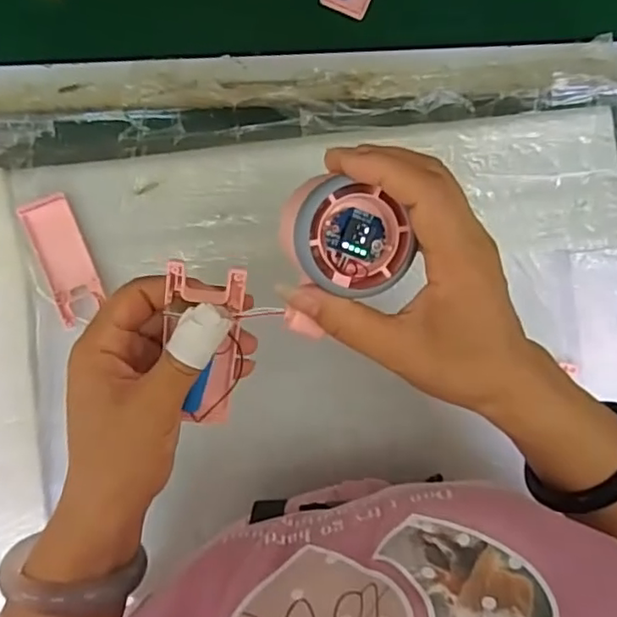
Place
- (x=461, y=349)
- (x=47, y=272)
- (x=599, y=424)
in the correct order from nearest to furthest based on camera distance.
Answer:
1. (x=461, y=349)
2. (x=599, y=424)
3. (x=47, y=272)

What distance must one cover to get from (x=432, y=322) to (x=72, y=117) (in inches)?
14.41

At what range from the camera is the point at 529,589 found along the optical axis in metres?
0.258

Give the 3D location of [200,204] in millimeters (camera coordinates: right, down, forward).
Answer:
(-89, -86, 495)

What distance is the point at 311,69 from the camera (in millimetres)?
498

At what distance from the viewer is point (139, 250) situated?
0.493 m

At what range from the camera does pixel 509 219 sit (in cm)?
50.1

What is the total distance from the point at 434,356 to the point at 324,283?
0.196 feet

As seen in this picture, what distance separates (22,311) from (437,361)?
0.359 meters

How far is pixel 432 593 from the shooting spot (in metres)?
0.264

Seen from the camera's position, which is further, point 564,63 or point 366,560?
point 564,63

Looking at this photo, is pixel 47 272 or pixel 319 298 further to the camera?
pixel 47 272

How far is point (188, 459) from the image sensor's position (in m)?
0.530

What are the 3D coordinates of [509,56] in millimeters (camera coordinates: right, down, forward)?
(169, -213, 506)

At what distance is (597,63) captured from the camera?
48.7 cm

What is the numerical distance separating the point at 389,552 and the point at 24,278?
0.363 metres

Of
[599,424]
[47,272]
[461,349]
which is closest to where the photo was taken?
[461,349]

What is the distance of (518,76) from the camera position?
501mm

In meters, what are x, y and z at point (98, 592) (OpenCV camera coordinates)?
(-0.106, 0.141, 0.319)

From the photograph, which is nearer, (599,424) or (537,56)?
(599,424)

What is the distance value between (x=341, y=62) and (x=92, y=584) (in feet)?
1.360

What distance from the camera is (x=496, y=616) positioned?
0.835 feet

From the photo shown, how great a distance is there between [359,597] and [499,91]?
401 millimetres
